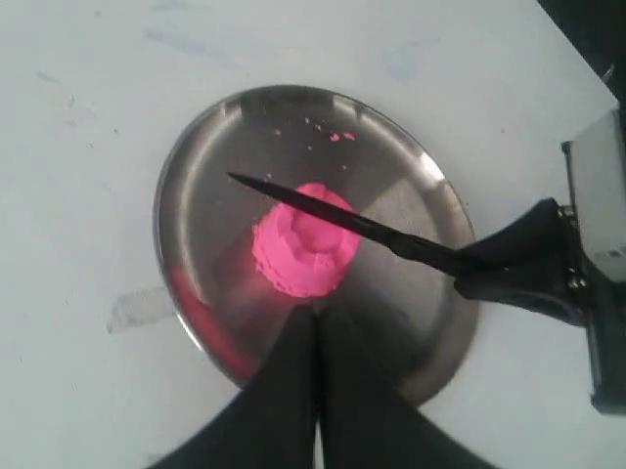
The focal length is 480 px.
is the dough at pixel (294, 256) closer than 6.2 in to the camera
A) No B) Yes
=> A
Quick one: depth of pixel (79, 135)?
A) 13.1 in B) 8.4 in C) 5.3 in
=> A
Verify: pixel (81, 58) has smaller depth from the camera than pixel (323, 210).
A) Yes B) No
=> B
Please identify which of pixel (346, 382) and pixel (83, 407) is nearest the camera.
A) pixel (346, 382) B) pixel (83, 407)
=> A
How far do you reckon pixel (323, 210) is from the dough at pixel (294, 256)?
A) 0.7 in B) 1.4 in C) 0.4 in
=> B
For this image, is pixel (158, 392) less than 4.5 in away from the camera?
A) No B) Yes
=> A
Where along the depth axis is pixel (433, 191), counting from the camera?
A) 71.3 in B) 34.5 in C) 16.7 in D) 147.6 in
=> C
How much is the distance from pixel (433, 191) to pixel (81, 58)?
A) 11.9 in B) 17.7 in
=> A
